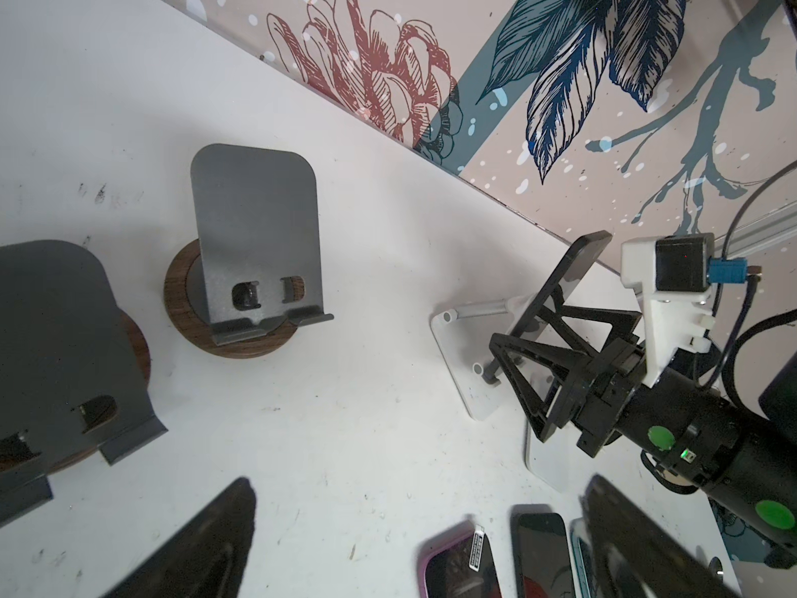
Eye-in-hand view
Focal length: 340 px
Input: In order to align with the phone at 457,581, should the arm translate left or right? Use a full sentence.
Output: To center on the phone at 457,581, the arm must translate right.
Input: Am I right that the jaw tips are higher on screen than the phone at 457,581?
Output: Yes.
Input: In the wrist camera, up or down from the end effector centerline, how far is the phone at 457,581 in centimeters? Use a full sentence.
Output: In the eye-in-hand camera, the up/down gap between the gripper's aim and the phone at 457,581 is 20.9 cm down.
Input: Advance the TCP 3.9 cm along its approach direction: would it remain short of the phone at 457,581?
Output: Yes.
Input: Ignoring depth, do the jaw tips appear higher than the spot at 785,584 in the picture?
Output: Yes.
